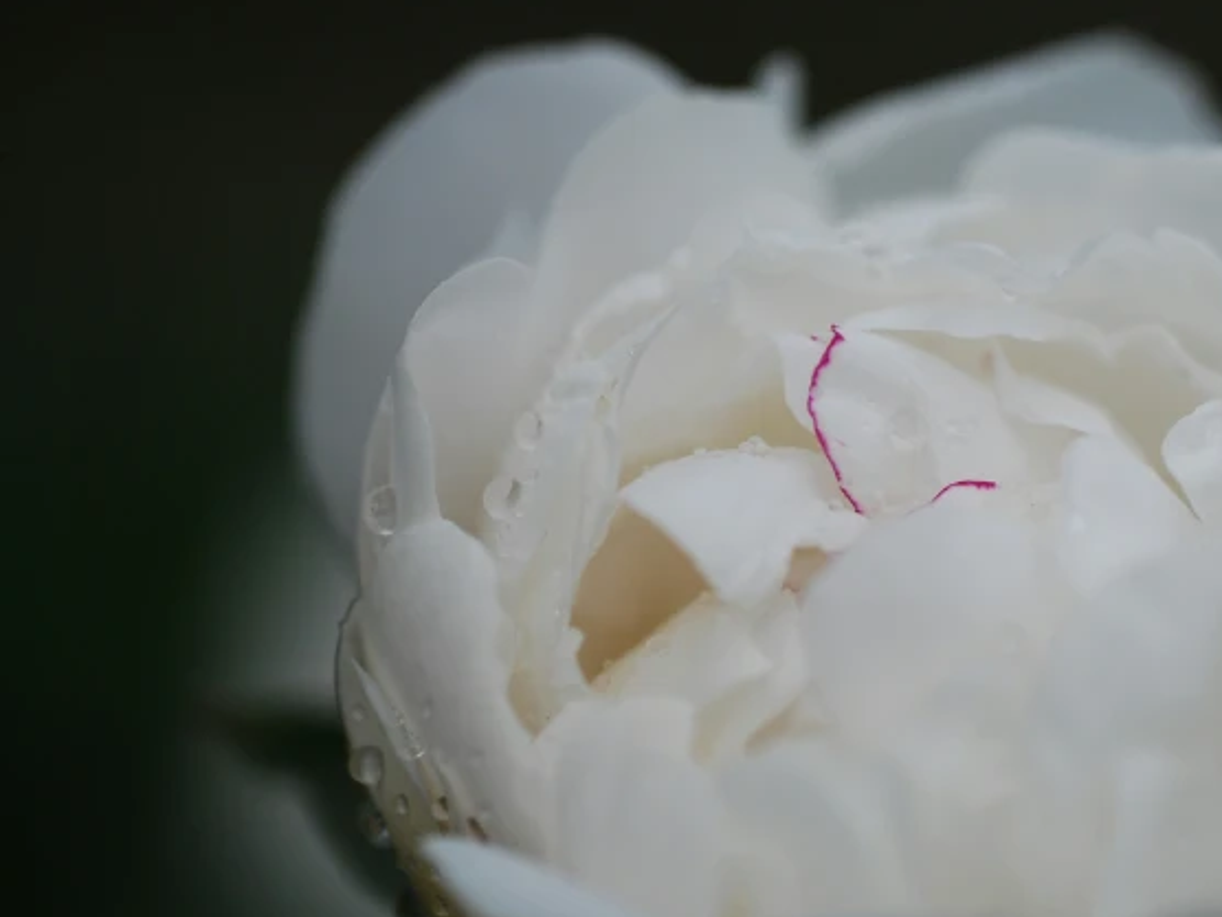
What distance separates the outer petal @ (440, 223) from the camera in inches? Reply in plain English. Answer: Looking through the camera, the outer petal @ (440, 223) is about 7.9 inches away.
